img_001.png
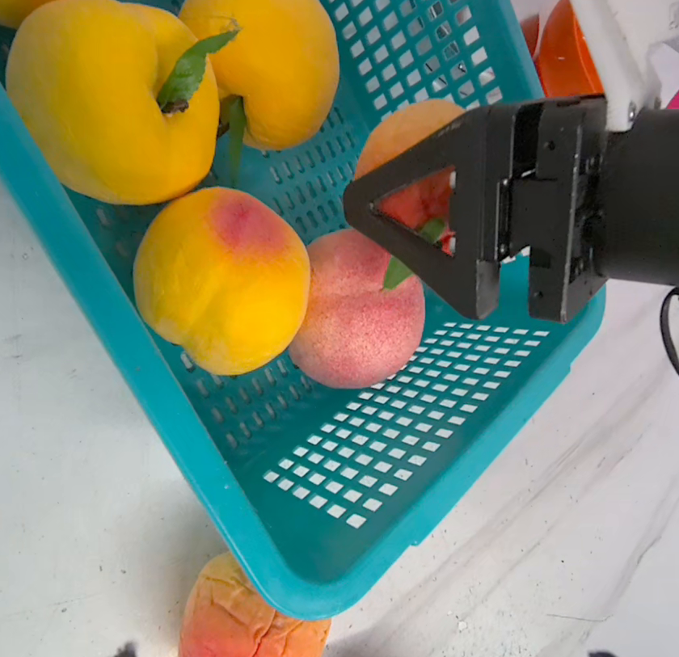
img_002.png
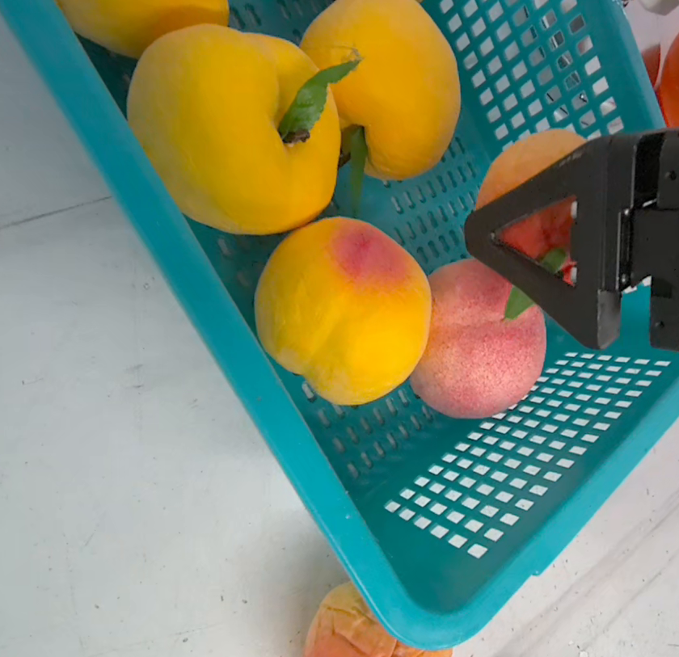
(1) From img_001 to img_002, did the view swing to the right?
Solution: No
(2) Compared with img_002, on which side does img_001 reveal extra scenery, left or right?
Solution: Right
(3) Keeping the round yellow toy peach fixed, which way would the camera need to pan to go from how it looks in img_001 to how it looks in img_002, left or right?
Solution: Left
